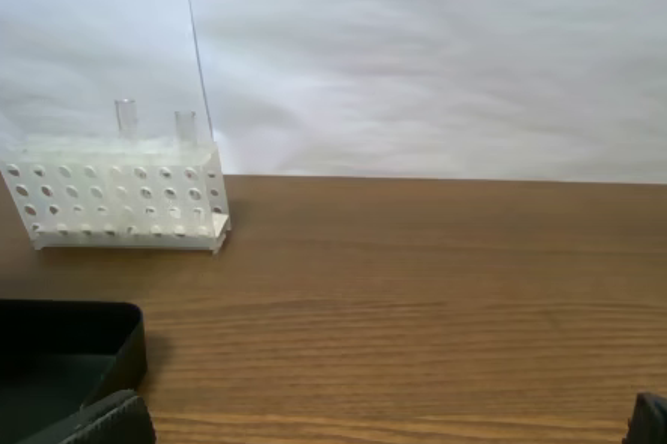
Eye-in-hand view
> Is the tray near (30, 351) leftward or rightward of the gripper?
left
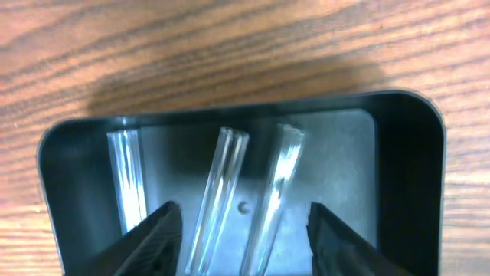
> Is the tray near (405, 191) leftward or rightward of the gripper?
right
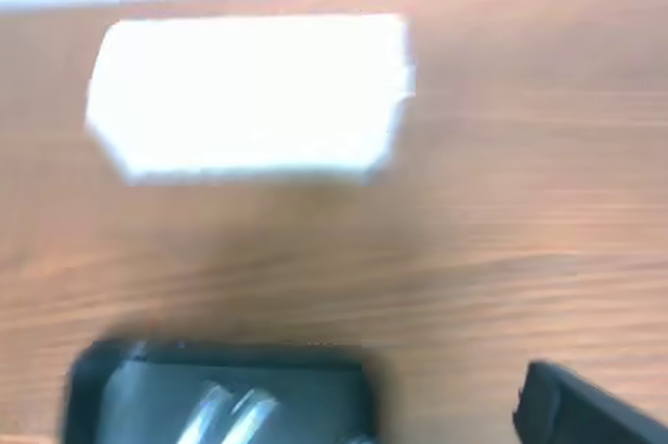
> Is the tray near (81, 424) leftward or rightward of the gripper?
left
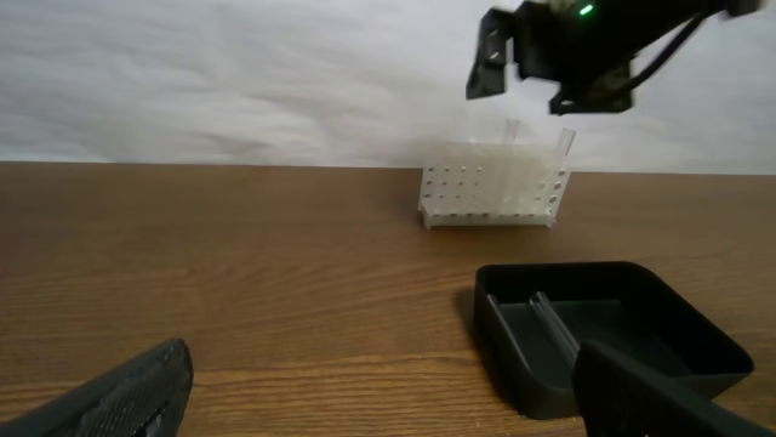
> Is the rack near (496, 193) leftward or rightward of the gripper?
right
